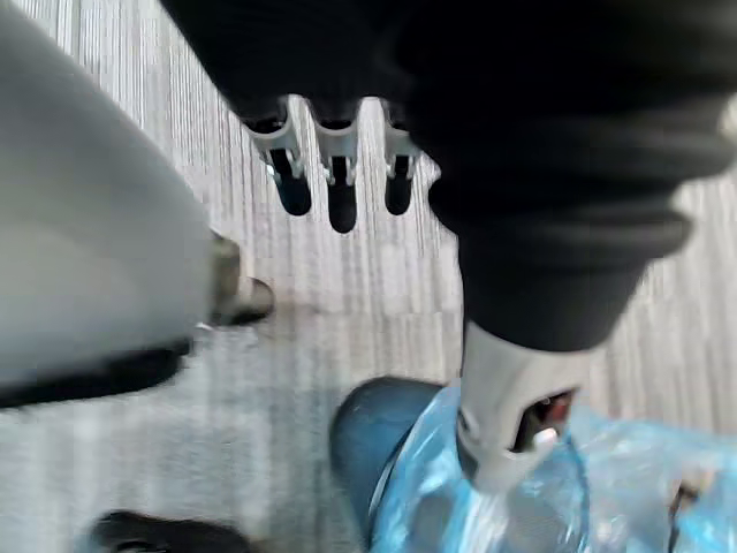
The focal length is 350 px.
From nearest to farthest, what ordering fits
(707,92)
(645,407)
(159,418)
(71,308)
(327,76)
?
1. (707,92)
2. (327,76)
3. (71,308)
4. (159,418)
5. (645,407)

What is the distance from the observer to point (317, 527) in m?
0.463

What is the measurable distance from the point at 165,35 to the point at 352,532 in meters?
0.730

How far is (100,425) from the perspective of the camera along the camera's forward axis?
1.305 ft

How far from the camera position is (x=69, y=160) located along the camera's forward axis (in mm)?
91

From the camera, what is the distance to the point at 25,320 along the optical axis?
0.321 ft

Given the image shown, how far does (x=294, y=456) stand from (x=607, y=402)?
0.595 meters

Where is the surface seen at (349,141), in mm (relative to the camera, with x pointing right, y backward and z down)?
(-12, -137, -57)

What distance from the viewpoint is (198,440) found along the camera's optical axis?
1.411ft

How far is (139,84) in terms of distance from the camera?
455 millimetres

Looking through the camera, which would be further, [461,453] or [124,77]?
[124,77]

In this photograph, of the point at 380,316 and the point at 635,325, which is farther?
the point at 635,325

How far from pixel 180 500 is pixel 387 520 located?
1.026 feet

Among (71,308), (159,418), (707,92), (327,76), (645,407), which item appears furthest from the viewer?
(645,407)

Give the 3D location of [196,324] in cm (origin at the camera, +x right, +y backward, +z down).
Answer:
(-8.7, -16.6, 1.8)

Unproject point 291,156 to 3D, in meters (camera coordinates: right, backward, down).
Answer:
(-0.034, -0.135, -0.051)

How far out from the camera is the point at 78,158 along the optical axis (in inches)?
3.65

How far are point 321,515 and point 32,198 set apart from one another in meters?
0.503

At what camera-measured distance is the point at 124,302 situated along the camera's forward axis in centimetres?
12.4

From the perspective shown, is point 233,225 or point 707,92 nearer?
point 707,92

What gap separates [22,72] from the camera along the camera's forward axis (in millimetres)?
77

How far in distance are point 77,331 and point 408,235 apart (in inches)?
19.46
